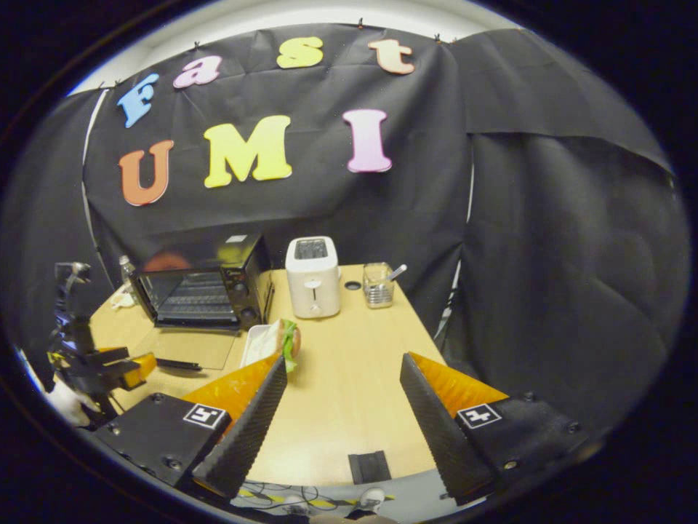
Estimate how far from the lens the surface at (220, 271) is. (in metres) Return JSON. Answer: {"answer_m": 0.441}
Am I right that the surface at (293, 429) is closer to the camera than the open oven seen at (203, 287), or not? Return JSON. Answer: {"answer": true}
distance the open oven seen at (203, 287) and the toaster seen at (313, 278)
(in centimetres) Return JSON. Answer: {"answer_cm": 35.5}
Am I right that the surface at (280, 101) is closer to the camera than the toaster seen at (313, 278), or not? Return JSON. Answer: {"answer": false}
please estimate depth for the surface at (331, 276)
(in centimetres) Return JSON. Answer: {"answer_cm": 53.8}
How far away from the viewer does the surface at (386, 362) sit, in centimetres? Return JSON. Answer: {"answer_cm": 43.0}
